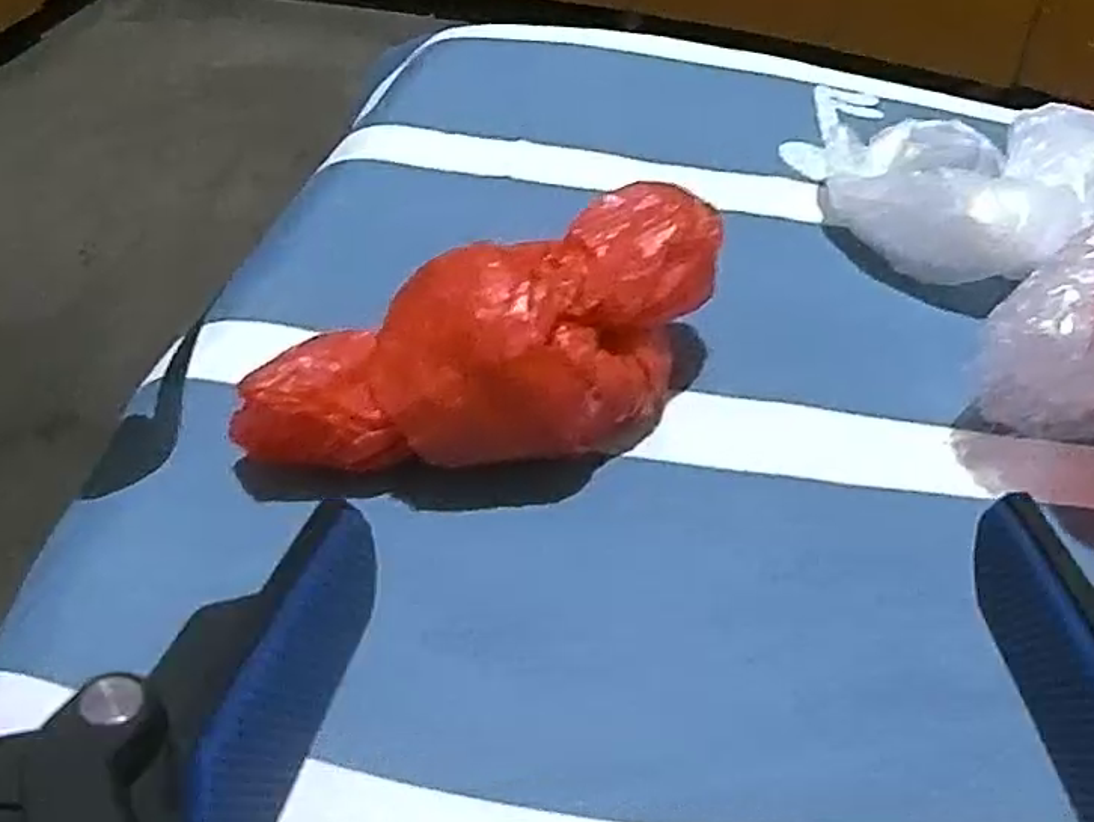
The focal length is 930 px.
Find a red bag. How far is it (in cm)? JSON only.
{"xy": [504, 349], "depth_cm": 21.4}
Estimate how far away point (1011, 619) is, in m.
0.100
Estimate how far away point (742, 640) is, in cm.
20.2
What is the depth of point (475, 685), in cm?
18.1
